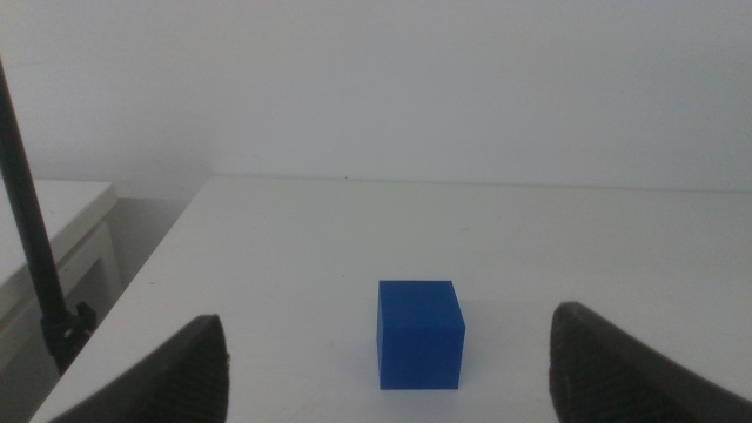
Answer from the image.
Tell me the sideways distance I'd have to cover to line up with the blue cube at (421, 333). In cm, please. Answer in JSON. Count right as positive. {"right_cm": 2.3}
if the hand moves 9 cm straight ahead, does it still fall short of the blue cube at (421, 333)
Answer in JSON. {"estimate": true}
